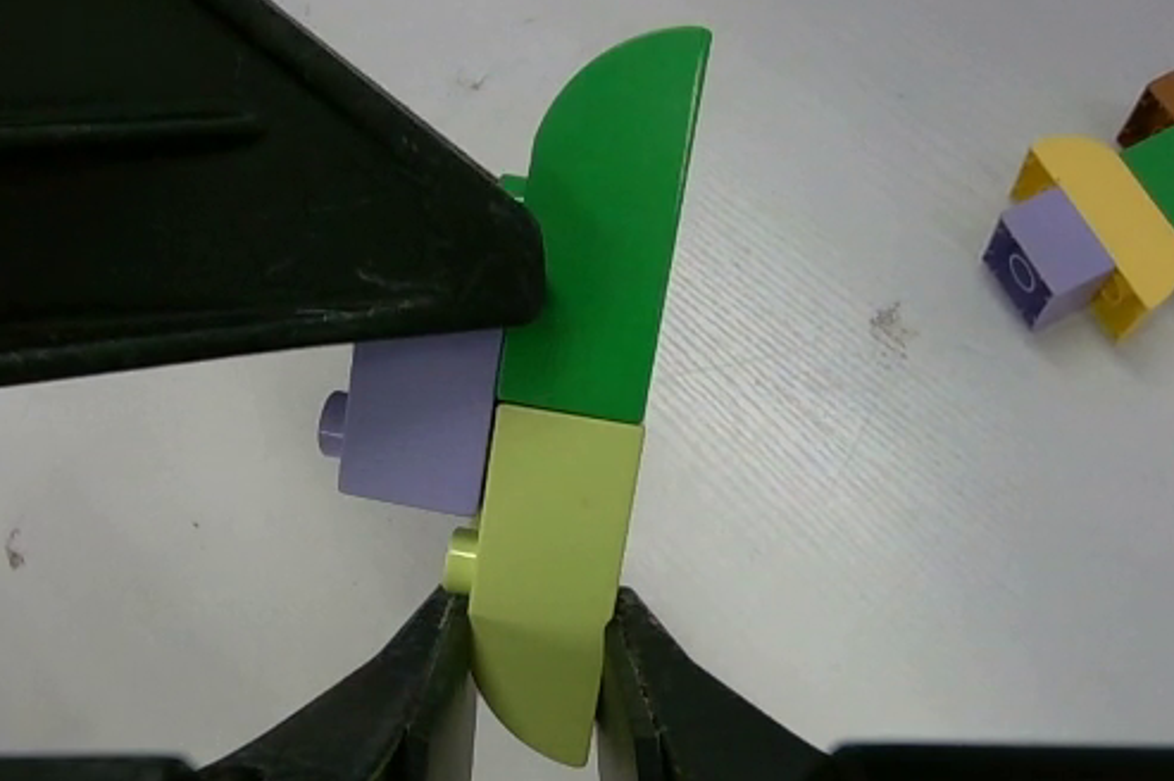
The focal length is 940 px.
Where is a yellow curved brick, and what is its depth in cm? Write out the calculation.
Pixel: (1132, 227)
Edge pixels: (1038, 140), (1157, 304)
Size in the image = √((1157 - 1038)² + (304 - 140)²) = 203 px
Real size ≈ 6.2 cm
Depth = focal length × real size / size in the image = 940 × 6.2 / 203 = 28.7 cm
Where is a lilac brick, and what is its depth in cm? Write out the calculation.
Pixel: (1048, 260)
Edge pixels: (1012, 206), (1079, 307)
Size in the image = √((1079 - 1012)² + (307 - 206)²) = 121 px
Real size ≈ 3.8 cm
Depth = focal length × real size / size in the image = 940 × 3.8 / 121 = 29.5 cm
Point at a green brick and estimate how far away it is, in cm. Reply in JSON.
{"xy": [1170, 165], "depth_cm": 27.5}
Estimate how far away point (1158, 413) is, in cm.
29.0
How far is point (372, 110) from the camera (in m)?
0.099
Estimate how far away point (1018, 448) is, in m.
0.298
